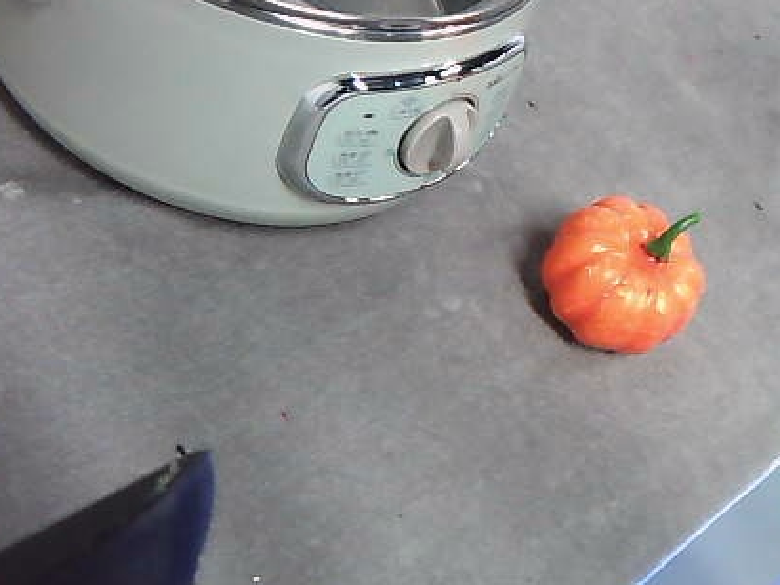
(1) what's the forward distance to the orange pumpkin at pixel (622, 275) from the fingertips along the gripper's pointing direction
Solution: 29.1 cm
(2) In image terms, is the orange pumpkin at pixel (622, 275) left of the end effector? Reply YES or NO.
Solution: NO
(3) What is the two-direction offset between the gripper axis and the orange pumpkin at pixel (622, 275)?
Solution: right: 5.7 cm / down: 6.7 cm
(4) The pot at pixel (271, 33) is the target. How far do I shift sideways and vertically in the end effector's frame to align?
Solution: left: 8.3 cm / up: 5.3 cm
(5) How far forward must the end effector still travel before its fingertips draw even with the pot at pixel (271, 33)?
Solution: 20.5 cm
